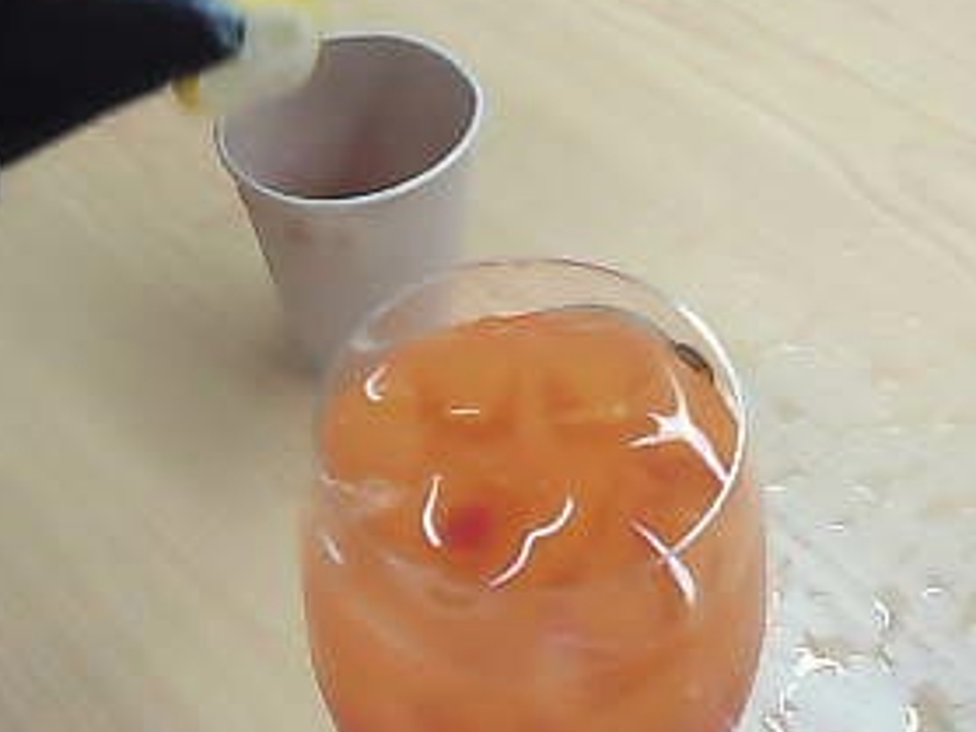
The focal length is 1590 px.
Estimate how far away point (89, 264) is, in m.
0.538
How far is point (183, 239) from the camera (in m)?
0.545
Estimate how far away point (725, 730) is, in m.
0.251
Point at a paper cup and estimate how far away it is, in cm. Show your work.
Position in the image: (320, 211)
Edges: (265, 248), (478, 84)
Span in pixels = sqrt((478 - 265)**2 + (248 - 84)**2) = 269 px
Actual span ~ 7.6 cm
Depth = focal length * actual span / span in pixels = 1590 * 7.6 / 269 = 44.9 cm
